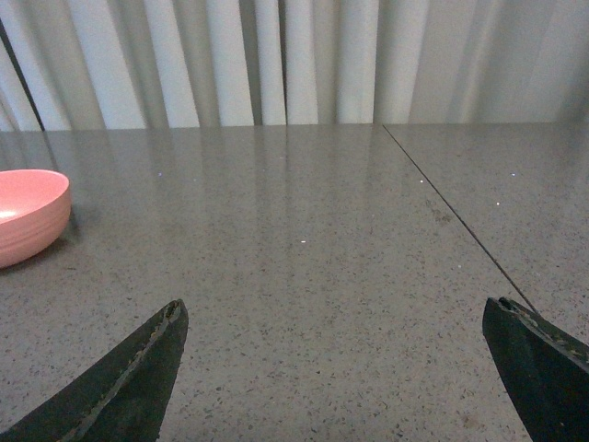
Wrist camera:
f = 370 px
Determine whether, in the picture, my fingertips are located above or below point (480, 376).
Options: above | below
above
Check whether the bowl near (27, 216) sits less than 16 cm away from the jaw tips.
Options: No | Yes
No
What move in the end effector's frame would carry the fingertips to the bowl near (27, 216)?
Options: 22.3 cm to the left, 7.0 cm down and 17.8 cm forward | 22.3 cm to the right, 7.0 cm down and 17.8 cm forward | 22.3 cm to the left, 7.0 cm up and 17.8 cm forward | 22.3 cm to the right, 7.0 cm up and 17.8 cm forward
22.3 cm to the left, 7.0 cm down and 17.8 cm forward
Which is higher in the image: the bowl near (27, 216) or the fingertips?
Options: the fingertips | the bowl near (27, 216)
the bowl near (27, 216)
